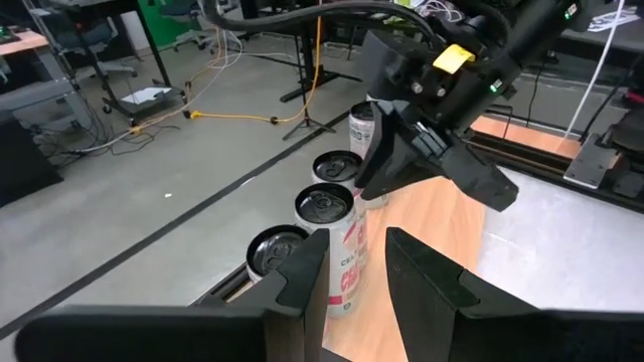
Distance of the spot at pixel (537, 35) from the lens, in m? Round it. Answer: It's about 0.22 meters away.
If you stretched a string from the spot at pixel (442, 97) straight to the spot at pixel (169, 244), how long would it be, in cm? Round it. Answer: roughly 174 centimeters
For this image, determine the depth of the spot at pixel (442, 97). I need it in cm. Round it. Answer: Roughly 23 centimeters.
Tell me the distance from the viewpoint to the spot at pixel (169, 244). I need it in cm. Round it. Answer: The spot at pixel (169, 244) sits about 168 centimeters away.
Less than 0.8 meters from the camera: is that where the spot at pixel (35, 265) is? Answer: no
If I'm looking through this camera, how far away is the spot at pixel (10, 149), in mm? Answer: Somewhere near 1987 millimeters.
